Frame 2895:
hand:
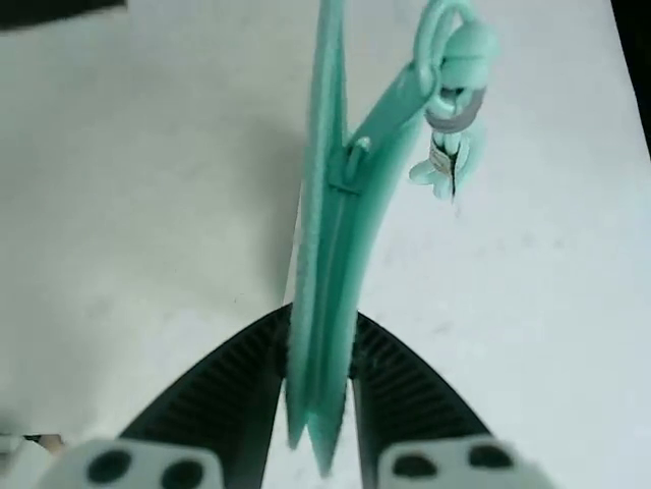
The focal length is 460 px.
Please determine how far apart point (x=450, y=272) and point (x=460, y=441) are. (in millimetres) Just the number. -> 298
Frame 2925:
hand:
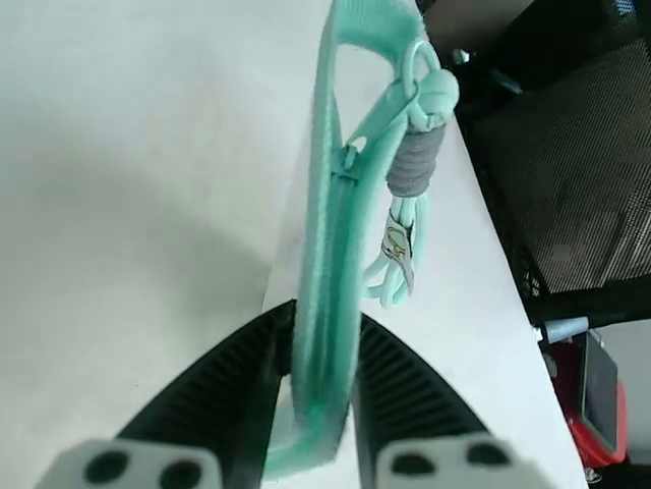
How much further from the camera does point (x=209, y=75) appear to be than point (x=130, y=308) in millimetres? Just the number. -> 63
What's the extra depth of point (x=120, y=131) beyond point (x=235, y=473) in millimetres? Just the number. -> 182
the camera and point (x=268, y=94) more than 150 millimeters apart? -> yes
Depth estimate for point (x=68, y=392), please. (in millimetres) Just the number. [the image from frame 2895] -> 267
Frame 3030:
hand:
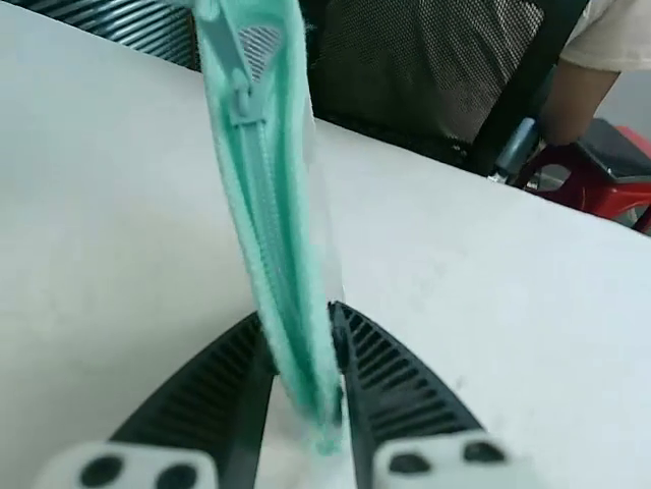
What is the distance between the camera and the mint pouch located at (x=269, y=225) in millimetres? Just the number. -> 101
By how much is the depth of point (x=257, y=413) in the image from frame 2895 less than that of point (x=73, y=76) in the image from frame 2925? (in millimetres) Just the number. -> 159
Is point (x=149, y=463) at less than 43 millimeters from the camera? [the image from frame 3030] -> no
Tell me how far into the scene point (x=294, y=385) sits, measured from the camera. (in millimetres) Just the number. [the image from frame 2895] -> 112
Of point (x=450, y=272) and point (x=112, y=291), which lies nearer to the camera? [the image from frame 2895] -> point (x=112, y=291)
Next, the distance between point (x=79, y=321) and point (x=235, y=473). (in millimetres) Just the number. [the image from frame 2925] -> 181
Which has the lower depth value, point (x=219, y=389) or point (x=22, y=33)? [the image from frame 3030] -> point (x=219, y=389)
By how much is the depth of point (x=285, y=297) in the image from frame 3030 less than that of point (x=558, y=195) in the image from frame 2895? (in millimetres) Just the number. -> 303
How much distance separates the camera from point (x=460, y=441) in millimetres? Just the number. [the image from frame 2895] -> 82
